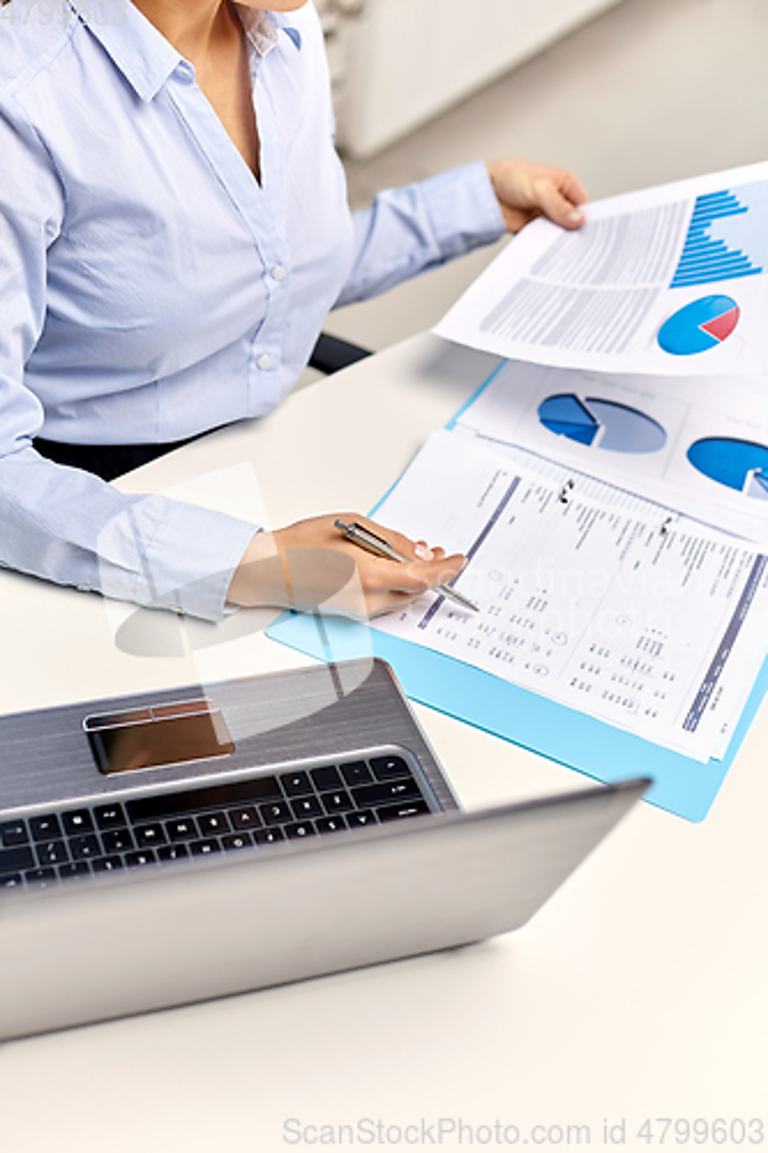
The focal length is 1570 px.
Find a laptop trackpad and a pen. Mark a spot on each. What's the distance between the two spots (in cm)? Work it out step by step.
Laptop trackpad: pixel (157, 736), depth: about 102.1 cm
Pen: pixel (395, 554), depth: about 117.4 cm
Gap in the image plane: about 19.7 cm
Depth gap = 117.4 - 102.1 = 15.3 cm
Straight-line distance = sqrt(gap in the image plane^2 + depth gap^2) = sqrt(19.7^2 + 15.3^2) = 24.9 cm
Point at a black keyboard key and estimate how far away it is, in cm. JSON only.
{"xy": [204, 799], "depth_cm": 97.2}
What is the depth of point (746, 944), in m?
0.996
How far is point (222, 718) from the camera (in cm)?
103.0
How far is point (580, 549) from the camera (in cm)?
122.5
